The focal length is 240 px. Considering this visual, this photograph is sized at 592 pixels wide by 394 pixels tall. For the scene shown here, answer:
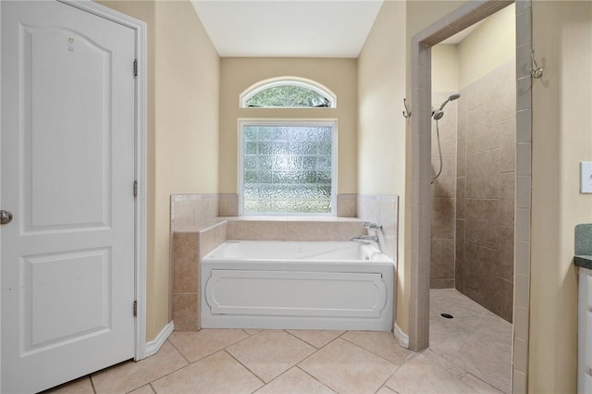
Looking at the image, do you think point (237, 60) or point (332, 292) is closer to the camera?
point (332, 292)

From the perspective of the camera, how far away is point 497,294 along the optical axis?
6.86 ft

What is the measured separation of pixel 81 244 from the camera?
4.38 ft

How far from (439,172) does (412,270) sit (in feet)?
4.01

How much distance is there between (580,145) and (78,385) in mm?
2663

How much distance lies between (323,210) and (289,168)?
680 millimetres

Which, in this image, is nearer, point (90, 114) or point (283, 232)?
point (90, 114)

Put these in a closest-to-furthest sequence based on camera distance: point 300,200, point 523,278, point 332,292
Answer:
point 523,278 < point 332,292 < point 300,200

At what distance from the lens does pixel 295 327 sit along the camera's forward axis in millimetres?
1823

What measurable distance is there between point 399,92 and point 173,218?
1907 millimetres

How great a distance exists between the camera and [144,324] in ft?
5.01

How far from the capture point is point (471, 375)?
1.38 m

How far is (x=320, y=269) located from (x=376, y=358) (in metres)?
0.64

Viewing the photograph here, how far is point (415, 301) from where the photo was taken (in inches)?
61.9

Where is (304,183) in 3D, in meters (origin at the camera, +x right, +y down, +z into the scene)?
(0.11, -0.17, 3.03)

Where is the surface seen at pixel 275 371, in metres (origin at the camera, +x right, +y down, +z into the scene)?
(-0.12, 1.02, 1.40)

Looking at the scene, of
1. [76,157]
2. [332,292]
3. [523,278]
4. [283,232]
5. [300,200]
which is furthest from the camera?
[300,200]

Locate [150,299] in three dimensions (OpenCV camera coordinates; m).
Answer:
(-0.95, 0.66, 1.56)

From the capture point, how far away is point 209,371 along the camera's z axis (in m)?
1.40

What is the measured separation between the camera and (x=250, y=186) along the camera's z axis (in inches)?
119

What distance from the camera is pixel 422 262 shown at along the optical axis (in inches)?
61.8

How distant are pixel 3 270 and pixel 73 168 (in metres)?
0.56

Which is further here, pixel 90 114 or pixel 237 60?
pixel 237 60
